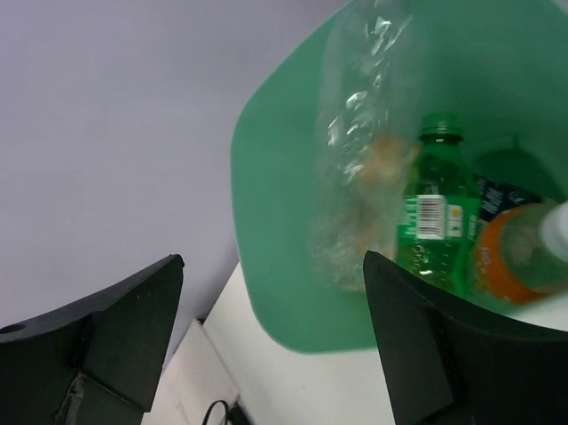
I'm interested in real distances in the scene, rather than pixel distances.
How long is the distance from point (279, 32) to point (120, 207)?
33.0cm

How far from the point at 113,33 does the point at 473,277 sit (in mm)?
428

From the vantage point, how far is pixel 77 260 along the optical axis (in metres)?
0.496

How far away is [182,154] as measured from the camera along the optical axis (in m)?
0.504

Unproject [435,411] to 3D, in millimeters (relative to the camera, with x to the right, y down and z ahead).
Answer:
(35, 46, 80)

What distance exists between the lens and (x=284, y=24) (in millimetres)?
490

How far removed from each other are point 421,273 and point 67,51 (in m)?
0.413

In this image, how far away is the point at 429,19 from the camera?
23.2 centimetres

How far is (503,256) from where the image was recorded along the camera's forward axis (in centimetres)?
20.1

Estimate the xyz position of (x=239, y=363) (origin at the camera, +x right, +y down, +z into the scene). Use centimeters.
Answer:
(-7.5, 25.4, 58.5)

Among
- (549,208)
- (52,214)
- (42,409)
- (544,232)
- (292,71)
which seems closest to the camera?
(42,409)

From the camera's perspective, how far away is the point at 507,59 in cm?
22.2

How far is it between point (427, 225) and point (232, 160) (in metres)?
0.151

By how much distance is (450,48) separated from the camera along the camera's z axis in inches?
9.80

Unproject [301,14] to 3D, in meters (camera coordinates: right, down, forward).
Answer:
(0.025, -0.280, 0.497)

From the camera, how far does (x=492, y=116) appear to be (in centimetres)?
30.8

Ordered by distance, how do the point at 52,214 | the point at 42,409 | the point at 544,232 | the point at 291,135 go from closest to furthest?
the point at 42,409, the point at 544,232, the point at 291,135, the point at 52,214

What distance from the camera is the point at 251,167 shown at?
0.284 meters

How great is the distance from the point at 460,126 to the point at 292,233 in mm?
151

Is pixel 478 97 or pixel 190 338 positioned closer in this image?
pixel 478 97

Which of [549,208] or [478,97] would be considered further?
[478,97]

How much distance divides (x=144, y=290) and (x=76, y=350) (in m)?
0.036

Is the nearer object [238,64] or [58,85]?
[58,85]
